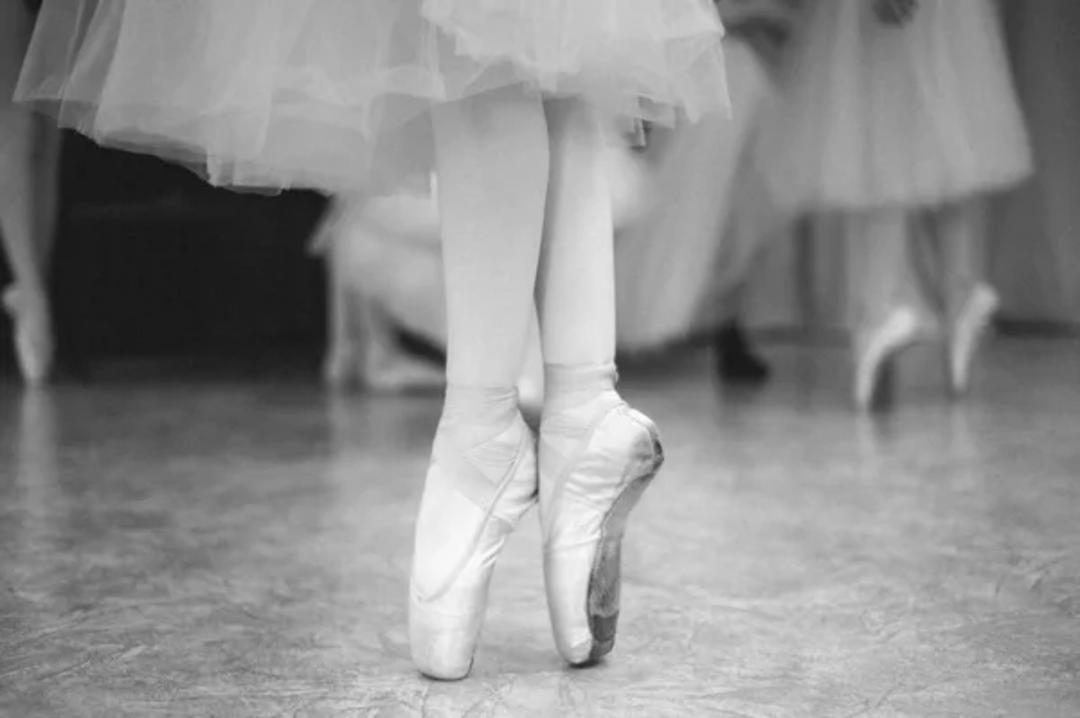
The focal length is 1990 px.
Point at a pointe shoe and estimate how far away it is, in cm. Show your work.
Position in the image: (465, 544)
Edges: (427, 675), (519, 414)
Size in the image = √((519 − 427)² + (675 − 414)²) = 277 px
Physical size ≈ 21.0 cm
Distance = focal length × physical size ÷ size in the image = 1990 × 21.0 ÷ 277 = 150.9 cm
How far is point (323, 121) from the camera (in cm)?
149.0
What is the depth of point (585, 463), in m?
1.53
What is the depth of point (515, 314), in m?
1.50
